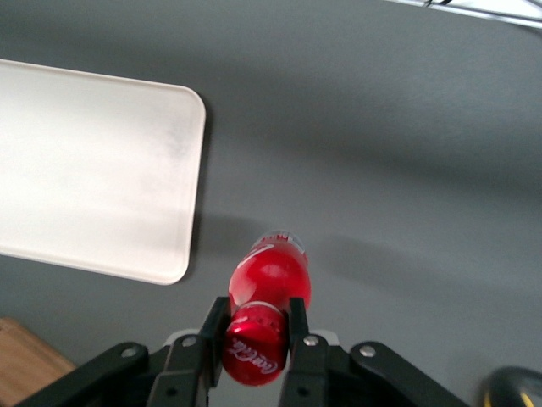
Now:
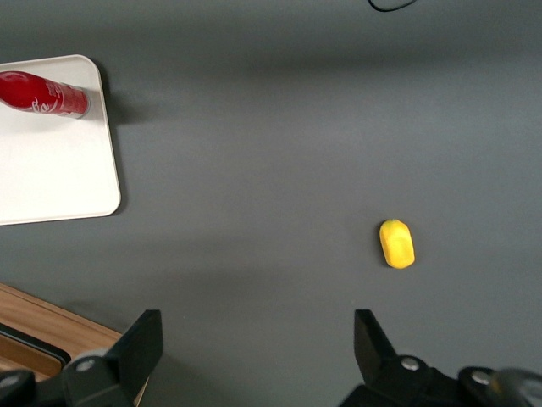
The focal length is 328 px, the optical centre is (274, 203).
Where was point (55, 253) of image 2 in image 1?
[90, 305]
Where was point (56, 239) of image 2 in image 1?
[96, 290]
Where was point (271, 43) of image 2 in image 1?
[429, 139]
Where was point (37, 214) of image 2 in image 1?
[81, 256]
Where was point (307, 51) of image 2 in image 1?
[470, 160]
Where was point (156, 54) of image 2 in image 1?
[284, 112]
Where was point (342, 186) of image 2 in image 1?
[458, 325]
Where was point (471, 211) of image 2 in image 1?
out of view
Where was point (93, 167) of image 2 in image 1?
[166, 221]
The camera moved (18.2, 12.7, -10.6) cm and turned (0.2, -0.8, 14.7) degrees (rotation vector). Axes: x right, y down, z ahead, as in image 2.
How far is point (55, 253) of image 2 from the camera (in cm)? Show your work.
Match in image 1: (90, 305)
Lens distortion: small
With the camera's turn undone = (90, 305) rotated by (-0.2, 0.8, -14.7) degrees = (127, 348)
Shift in y = 348 − 253 = 95 px
Pixels from centre = 348 − 203 = 145 px
Depth = (focal length × move down − pixels from centre × move ahead) / shift = (328 × 12.7 − 145 × (-10.6)) / 95 = (4165.6 − (-1537)) / 95 = 5702.6 / 95 = 60.0 cm
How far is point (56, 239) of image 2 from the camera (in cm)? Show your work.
Match in image 1: (96, 290)
Lens distortion: small
With the camera's turn undone = (96, 290) rotated by (-0.2, 0.8, -14.7) degrees = (129, 332)
Shift in y = 332 − 239 = 93 px
Pixels from centre = 332 − 203 = 129 px
Depth = (focal length × move down − pixels from centre × move ahead) / shift = (328 × 12.7 − 129 × (-10.6)) / 93 = (4165.6 − (-1367.4)) / 93 = 5533 / 93 = 59.5 cm
